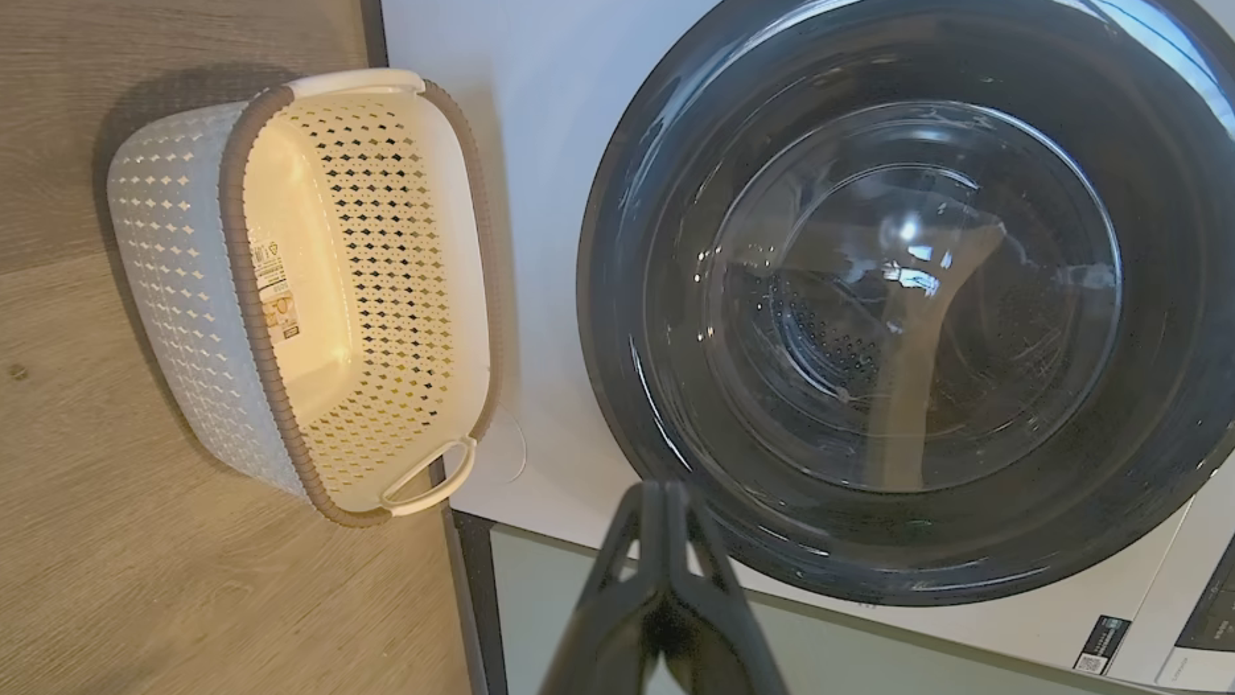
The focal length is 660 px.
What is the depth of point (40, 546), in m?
0.410
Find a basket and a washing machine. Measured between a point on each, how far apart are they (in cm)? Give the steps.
Basket: pixel (297, 221), depth: about 56.0 cm
Washing machine: pixel (1003, 247), depth: about 49.1 cm
Gap in the image plane: about 57.3 cm
Depth gap = 56.0 - 49.1 = 6.9 cm
Total distance = sqrt(gap in the image plane^2 + depth gap^2) = sqrt(57.3^2 + 6.9^2) = 57.7 cm
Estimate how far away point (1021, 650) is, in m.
0.607
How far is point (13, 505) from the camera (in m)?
0.391
